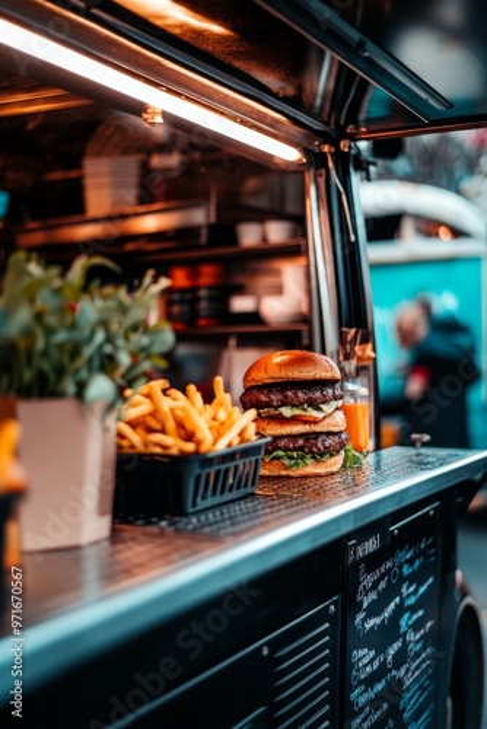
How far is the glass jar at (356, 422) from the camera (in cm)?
328.1
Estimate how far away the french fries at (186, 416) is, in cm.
214.6
